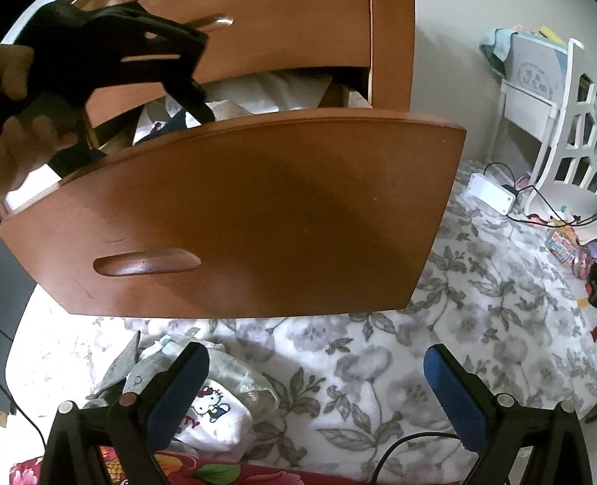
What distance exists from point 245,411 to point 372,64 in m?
0.366

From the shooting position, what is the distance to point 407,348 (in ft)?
0.900

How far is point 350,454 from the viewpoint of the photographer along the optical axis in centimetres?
19.4

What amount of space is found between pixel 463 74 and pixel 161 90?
68.4cm

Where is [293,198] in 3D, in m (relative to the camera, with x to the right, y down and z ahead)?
(-0.002, -0.021, 0.119)

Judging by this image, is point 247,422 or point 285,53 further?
point 285,53

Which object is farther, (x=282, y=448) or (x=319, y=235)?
(x=282, y=448)

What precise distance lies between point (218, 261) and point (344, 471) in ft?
0.700

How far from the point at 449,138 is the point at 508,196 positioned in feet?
1.622

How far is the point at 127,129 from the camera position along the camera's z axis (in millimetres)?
324

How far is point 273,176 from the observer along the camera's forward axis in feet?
0.365

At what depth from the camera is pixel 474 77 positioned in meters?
0.465

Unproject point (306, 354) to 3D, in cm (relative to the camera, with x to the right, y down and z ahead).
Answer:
(0.8, 13.3, 28.6)

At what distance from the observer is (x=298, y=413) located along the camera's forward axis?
0.772 ft

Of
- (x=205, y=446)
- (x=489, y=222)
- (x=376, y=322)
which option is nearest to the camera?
(x=205, y=446)

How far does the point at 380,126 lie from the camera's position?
0.093 m

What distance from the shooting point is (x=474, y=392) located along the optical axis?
0.058 meters

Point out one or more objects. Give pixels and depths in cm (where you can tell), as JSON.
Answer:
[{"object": "floral bedsheet", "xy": [457, 309], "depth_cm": 30.1}, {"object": "white Hello Kitty garment", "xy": [221, 414], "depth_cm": 18.3}, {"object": "white power strip", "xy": [492, 193], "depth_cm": 44.1}, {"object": "white chair", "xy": [579, 141]}]
